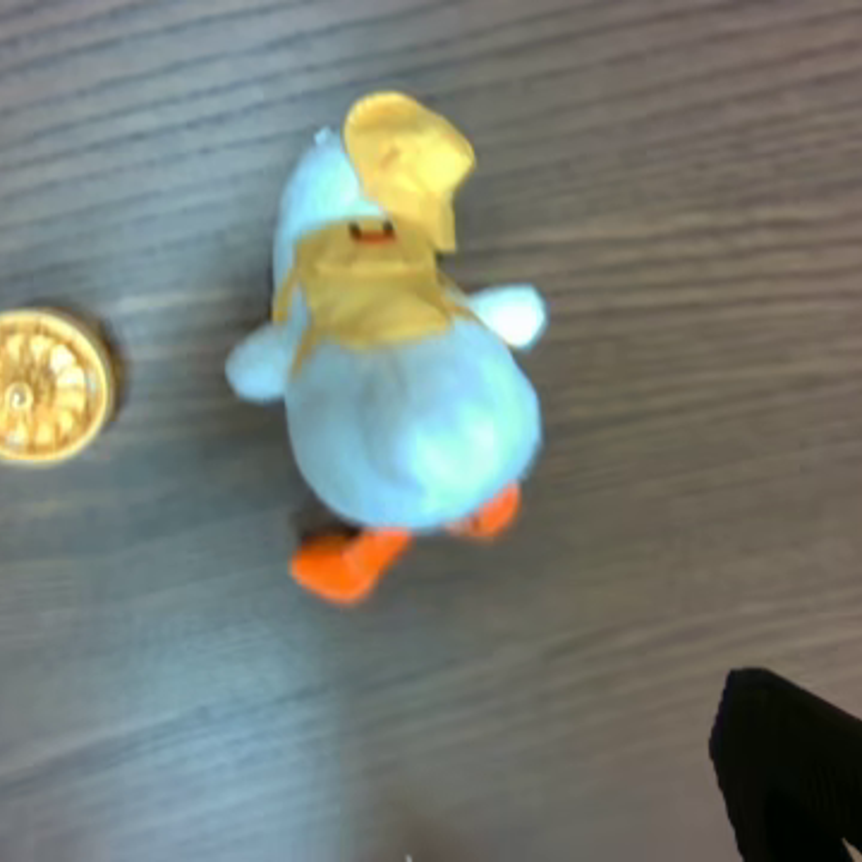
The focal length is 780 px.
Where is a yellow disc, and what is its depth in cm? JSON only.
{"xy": [34, 379], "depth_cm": 25.0}
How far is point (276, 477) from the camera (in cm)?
28.9
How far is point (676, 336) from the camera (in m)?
0.292
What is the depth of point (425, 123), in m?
0.235
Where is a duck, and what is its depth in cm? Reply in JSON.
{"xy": [379, 355], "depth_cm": 21.4}
